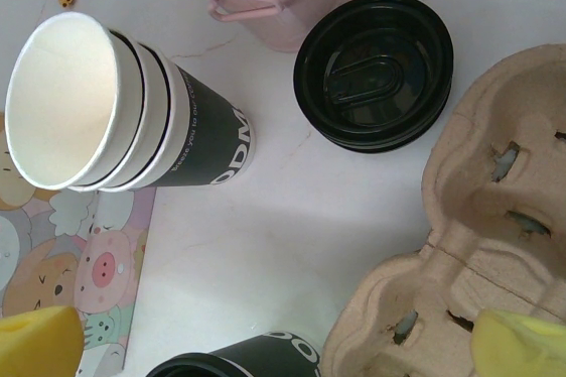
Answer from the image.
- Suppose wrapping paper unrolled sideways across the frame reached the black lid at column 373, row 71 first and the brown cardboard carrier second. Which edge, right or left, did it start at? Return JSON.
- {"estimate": "left"}
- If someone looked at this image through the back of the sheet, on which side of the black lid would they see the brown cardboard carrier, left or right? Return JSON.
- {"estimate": "left"}
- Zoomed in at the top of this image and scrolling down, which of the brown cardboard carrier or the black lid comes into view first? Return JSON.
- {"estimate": "the black lid"}
